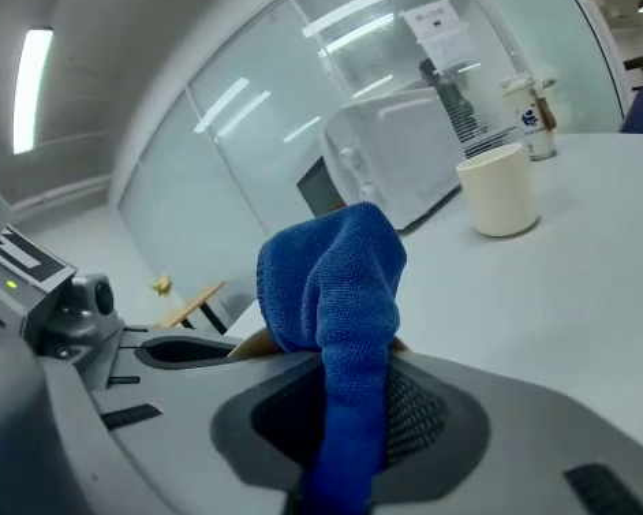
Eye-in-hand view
Is it the case that the spot at pixel (354, 155) is closer to the camera than the spot at pixel (354, 433)? Answer yes or no. No.
Distance between the spot at pixel (354, 155) and the spot at pixel (485, 131) please About 119.4 centimetres.
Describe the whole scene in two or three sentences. A grey gripper holds a bunched blue cloth in the foreground, beside a white table. On the table are a white microwave-like appliance, a plain off-white cup and a printed cup further back. Behind them are frosted glass panels reflecting the ceiling lights.
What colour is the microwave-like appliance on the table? White
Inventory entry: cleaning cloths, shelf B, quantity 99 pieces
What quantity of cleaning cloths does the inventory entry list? 99 pieces
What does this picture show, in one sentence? It shows a close-up view from a gripper holding a blue cloth next to a white table with cups and a boxy white appliance.
